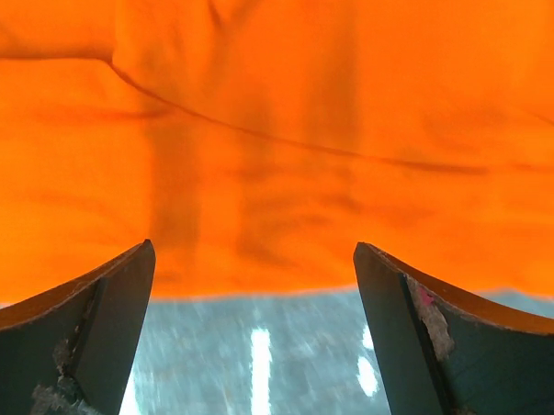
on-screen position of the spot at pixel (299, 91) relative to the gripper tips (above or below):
above
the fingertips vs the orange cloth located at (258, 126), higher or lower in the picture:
lower
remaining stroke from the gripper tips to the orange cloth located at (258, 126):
4 centimetres
